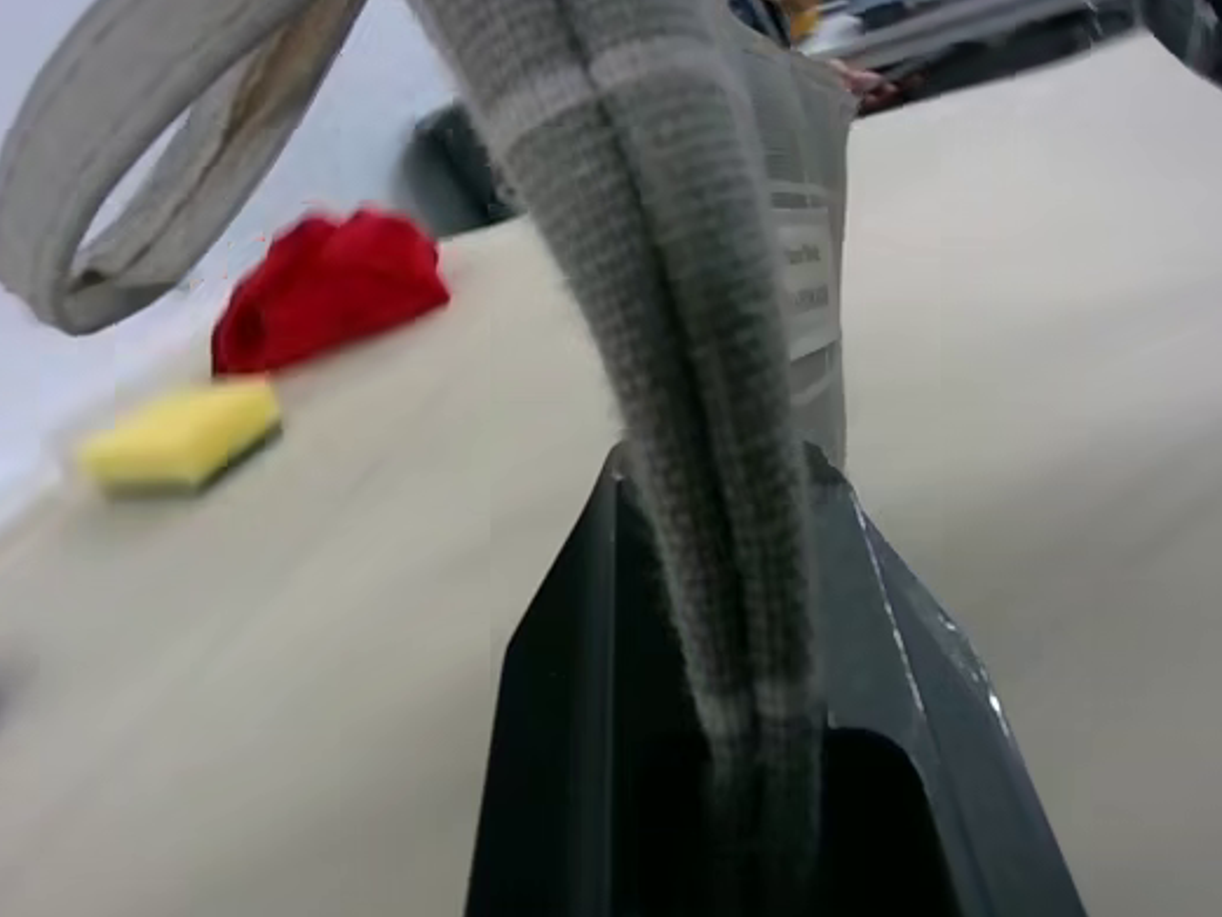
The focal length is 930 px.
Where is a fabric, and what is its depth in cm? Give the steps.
Location: (336, 284)
Opposite edges: (220, 322), (432, 241)
Size in the image = √((432 - 220)² + (322 - 241)²) = 227 px
Real size ≈ 15.8 cm
Distance from the camera = focal length · real size / size in the image = 930 · 15.8 / 227 = 64.7 cm
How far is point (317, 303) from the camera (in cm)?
64.6
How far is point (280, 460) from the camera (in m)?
0.506
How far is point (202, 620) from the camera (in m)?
0.360
